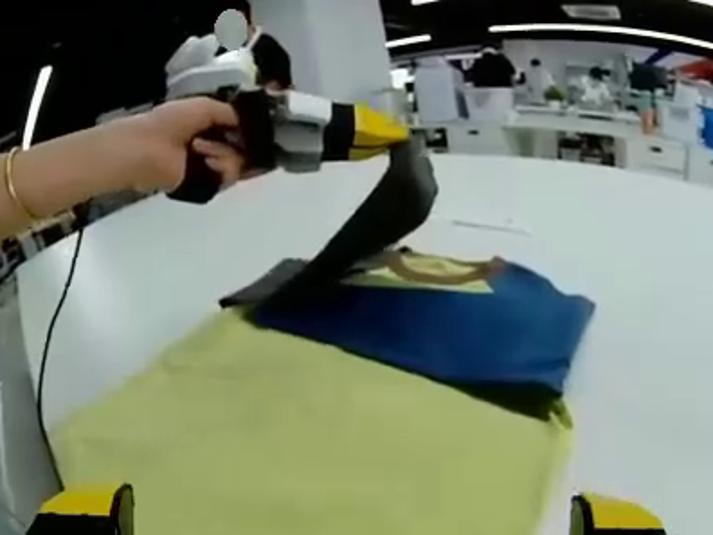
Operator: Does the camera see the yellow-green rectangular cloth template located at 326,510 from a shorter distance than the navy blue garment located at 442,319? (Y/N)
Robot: Y.
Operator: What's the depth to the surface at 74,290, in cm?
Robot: Roughly 63.3 centimeters.
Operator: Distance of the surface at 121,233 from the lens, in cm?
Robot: Roughly 102.3 centimeters.
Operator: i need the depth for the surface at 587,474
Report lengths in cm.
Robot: Roughly 16.3 centimeters.
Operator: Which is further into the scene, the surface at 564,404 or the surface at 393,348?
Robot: The surface at 393,348.
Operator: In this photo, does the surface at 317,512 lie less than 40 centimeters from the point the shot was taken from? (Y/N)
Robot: Y.
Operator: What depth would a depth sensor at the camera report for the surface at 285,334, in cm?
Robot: Roughly 35.0 centimeters.
